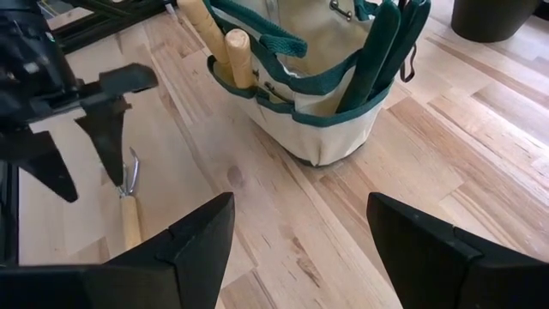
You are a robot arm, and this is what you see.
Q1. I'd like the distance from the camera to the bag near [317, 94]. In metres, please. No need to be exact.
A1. ~0.21 m

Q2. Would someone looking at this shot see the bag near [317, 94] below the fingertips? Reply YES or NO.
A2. NO

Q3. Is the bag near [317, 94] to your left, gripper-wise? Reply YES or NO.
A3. NO

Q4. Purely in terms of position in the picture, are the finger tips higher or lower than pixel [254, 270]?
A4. higher

